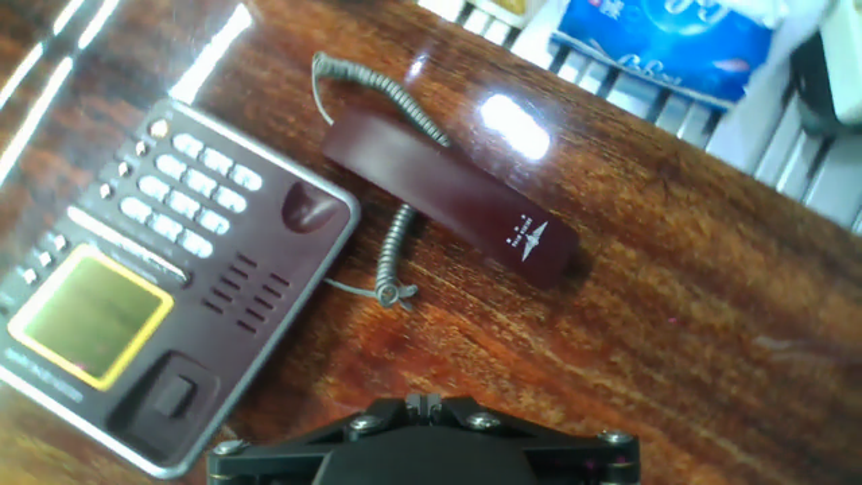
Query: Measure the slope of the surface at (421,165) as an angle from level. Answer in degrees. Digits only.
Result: 3
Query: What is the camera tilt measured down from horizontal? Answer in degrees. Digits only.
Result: 82
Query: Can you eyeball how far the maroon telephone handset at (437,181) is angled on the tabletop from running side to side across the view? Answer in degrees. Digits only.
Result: 33
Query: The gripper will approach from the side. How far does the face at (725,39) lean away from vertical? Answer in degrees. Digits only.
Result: 74
